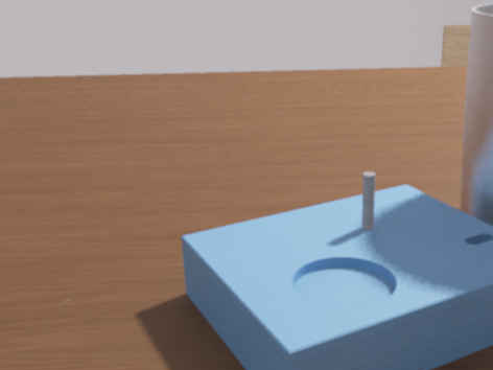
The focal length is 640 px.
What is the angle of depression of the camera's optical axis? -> 21 degrees
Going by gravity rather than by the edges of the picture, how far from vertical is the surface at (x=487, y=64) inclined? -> 0 degrees
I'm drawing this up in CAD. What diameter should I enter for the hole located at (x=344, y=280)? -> 1.4 inches
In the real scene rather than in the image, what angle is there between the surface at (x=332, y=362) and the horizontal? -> 90 degrees
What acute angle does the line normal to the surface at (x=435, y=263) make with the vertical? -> 0 degrees
